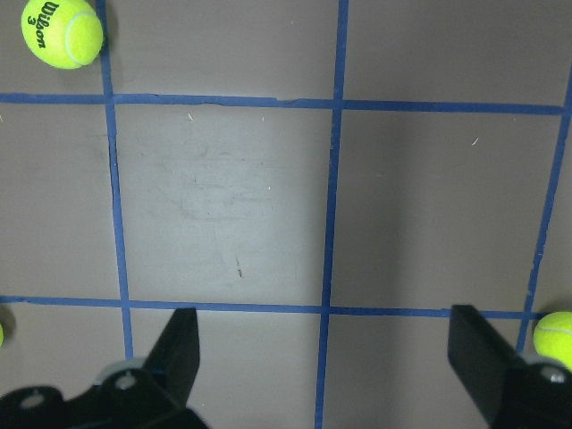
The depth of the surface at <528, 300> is 49 cm.
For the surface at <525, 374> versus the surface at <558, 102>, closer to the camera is the surface at <525, 374>.
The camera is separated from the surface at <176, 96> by 43 cm.
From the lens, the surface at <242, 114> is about 43 cm away.
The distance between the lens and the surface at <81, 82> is 43 cm.
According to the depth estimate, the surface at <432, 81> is 42 cm from the camera.
